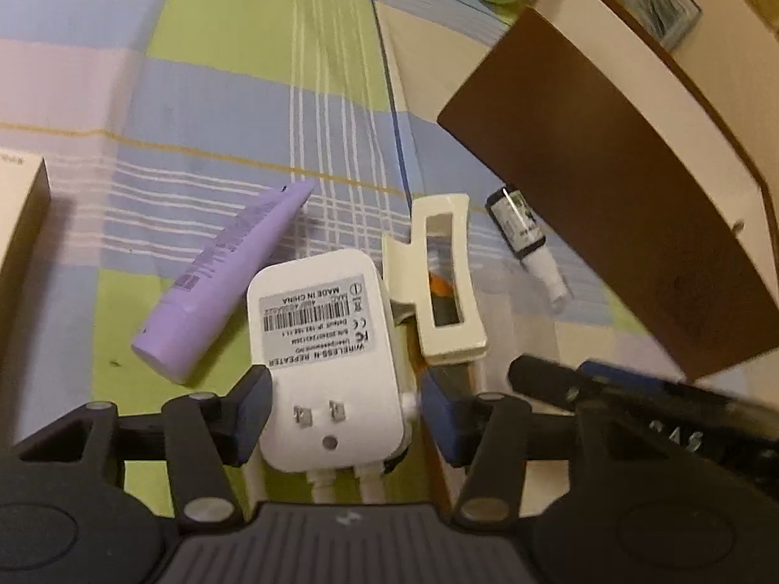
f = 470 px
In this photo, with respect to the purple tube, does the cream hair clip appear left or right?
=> Right
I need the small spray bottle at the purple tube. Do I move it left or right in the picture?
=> Left
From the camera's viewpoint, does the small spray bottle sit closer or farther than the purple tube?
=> Farther
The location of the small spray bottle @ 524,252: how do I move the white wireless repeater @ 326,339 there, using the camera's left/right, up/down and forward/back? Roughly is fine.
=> 13cm right, then 4cm up, then 12cm forward
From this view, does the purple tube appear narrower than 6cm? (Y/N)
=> Y
